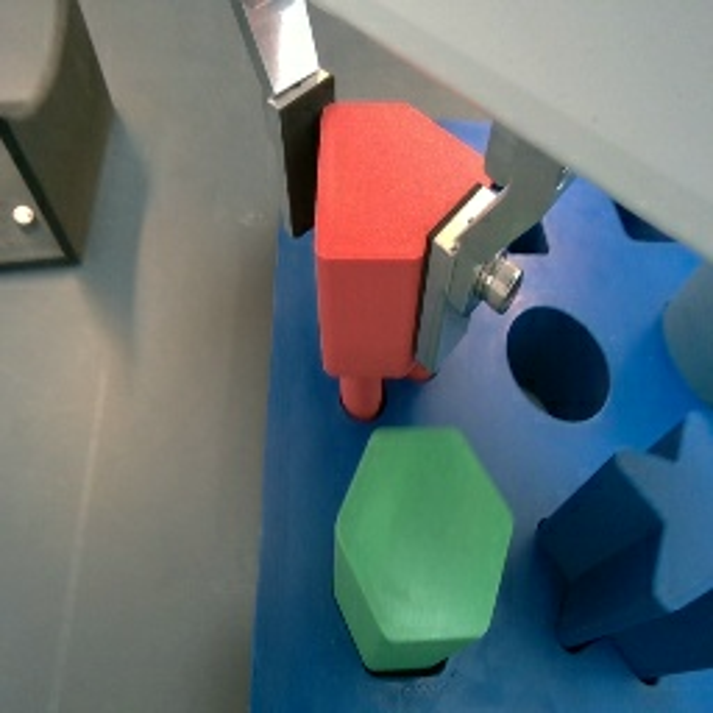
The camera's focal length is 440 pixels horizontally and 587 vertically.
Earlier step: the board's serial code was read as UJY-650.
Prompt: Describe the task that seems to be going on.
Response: Handling shaped blocks on a pegboard

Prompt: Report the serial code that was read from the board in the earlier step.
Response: The serial code was UJY-650.

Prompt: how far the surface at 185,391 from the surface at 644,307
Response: 22.8 cm.

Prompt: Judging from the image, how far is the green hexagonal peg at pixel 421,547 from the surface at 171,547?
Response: 13.4 cm.

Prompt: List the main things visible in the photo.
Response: The photo shows a metal gripper, a red block, a green block, a dark blue block, a blue board with holes, and a grey surface.

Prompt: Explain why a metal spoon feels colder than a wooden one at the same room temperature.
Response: Metal conducts heat away from your hand faster than wood does.

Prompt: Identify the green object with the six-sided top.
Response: It is a green hexagonal block.

